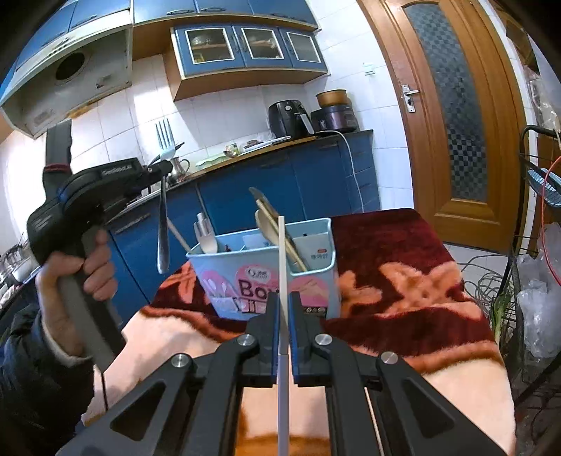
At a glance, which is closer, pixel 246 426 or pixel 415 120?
pixel 246 426

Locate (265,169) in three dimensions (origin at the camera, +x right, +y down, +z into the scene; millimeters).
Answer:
(-70, -326, 915)

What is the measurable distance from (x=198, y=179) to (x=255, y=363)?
804mm

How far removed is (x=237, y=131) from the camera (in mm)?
1279

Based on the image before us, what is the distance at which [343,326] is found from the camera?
23.1cm

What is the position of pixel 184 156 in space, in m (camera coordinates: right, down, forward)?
(-0.584, -0.526, 1.128)

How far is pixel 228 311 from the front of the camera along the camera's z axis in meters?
0.295

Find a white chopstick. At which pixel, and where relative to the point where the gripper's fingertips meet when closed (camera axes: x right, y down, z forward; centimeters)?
(282, 255), offset (0.0, -2.8, 1.2)

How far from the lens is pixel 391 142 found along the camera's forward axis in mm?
1217

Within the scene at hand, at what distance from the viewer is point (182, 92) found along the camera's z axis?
2.962 ft

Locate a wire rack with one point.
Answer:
(526, 245)

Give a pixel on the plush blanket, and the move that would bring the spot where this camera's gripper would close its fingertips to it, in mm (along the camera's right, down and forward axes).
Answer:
[403, 280], offset (169, 16, 135)

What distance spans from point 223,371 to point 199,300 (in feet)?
1.147

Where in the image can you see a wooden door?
(455, 116)

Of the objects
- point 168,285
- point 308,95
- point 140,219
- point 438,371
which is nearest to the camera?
point 438,371

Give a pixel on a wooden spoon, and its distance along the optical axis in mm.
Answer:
(270, 224), 263 mm

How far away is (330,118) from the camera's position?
123.6 centimetres

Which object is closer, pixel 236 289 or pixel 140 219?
pixel 236 289

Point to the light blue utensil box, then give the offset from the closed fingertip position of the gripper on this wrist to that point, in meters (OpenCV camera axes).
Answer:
[270, 280], offset (-0.014, 0.006, 0.111)

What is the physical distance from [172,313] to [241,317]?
14.8 cm

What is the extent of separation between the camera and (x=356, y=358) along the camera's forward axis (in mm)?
70

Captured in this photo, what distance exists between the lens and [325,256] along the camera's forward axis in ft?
0.899

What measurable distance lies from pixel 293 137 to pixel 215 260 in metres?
1.132
